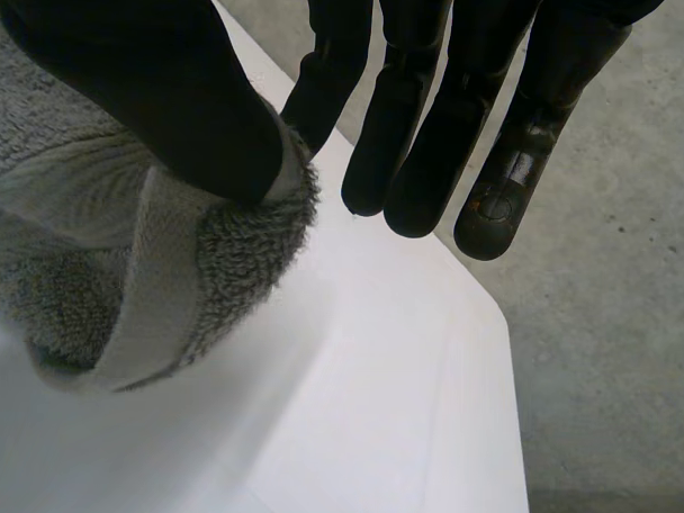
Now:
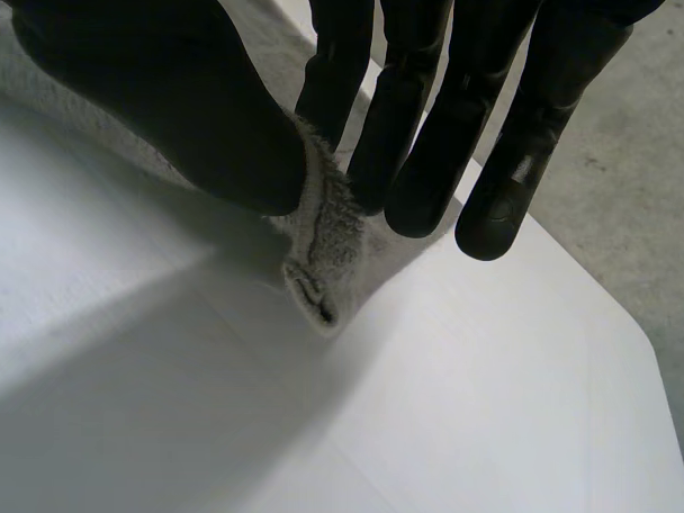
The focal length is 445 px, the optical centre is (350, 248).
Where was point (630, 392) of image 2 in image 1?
[480, 363]
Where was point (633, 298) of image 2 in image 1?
[494, 281]
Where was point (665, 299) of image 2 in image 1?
[518, 282]
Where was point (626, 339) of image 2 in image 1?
[483, 317]
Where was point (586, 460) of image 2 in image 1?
[431, 423]
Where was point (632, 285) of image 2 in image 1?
[493, 269]
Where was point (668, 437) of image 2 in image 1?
[509, 398]
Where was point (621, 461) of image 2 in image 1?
[463, 422]
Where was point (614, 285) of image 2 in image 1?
[478, 269]
